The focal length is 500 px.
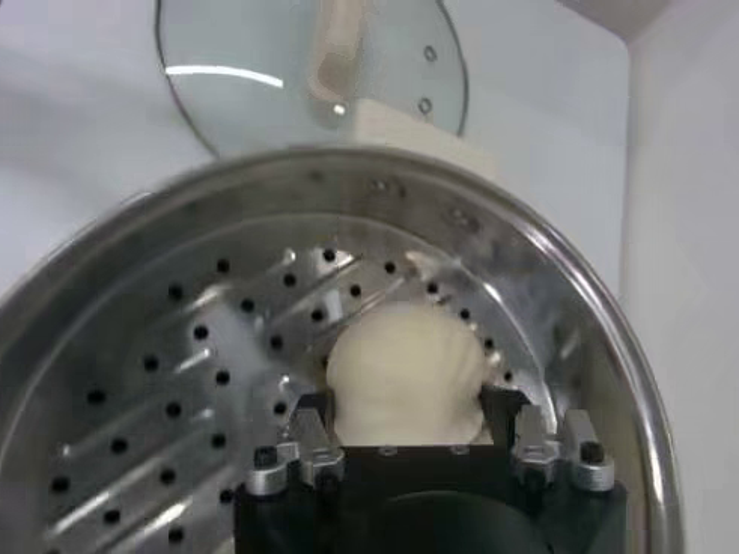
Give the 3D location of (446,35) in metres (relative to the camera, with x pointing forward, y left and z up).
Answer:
(0.508, -0.079, 0.247)

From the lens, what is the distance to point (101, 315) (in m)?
0.21

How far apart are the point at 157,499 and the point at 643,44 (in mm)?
704

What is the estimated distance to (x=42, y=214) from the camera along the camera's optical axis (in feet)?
1.16

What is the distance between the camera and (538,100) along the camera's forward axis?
535 mm

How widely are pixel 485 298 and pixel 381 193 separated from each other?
0.09 meters

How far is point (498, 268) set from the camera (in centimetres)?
26.6

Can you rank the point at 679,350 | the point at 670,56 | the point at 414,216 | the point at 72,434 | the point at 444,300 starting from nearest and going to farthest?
1. the point at 72,434
2. the point at 414,216
3. the point at 444,300
4. the point at 679,350
5. the point at 670,56

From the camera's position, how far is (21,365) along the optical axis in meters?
0.18

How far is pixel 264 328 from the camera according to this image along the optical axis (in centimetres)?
24.6

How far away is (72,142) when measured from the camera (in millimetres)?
371

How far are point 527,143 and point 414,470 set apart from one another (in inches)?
17.57

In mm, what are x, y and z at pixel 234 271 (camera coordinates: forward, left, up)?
(246, 66, 2)

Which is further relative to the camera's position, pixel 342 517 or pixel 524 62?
pixel 524 62

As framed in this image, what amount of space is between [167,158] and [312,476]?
31.9 cm

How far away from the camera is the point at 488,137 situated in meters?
0.50

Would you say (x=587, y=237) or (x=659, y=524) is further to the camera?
(x=587, y=237)

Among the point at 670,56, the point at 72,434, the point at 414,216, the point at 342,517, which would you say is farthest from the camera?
the point at 670,56

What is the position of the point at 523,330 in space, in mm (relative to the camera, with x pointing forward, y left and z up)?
(281, -88, -31)

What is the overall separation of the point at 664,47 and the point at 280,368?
607 millimetres

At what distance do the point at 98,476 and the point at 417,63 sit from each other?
43.5 centimetres

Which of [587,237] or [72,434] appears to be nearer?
[72,434]

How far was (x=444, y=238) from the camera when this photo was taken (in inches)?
10.47
